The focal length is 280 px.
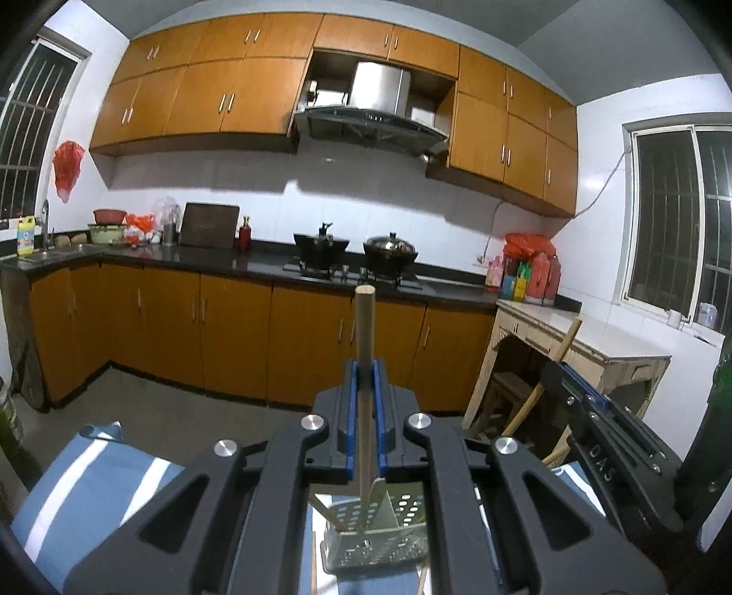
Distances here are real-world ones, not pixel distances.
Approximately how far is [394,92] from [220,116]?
1041 mm

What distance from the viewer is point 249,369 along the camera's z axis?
4.519 feet

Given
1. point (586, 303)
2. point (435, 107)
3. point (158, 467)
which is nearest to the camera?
point (158, 467)

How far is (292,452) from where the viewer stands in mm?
64

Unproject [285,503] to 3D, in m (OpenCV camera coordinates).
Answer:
(-0.017, 0.044, 0.047)

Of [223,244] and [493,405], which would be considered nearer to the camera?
[493,405]

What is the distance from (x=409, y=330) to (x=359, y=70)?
158.4 cm

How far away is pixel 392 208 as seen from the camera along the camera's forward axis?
6.040 feet

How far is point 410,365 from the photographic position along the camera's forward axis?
1483 millimetres

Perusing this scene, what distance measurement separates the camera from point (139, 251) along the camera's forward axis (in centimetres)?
127.1

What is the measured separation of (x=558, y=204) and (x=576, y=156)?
1.709 ft

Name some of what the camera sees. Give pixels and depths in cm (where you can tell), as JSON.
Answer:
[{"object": "yellow detergent bottle", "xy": [26, 236]}, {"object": "green caddy", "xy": [375, 540]}, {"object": "lidded pot", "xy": [390, 250], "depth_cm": 152.3}, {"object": "wooden chopstick", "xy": [365, 348]}, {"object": "black wok", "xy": [320, 250], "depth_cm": 146.2}, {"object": "barred window", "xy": [677, 220]}]

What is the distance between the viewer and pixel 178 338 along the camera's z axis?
1.282 m

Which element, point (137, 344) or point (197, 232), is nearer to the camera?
point (137, 344)

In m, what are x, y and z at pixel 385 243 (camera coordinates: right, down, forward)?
(0.112, -0.305, 1.546)

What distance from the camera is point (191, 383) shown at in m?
1.361

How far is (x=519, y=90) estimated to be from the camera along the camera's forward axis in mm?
1367

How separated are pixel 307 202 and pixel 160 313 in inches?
45.52
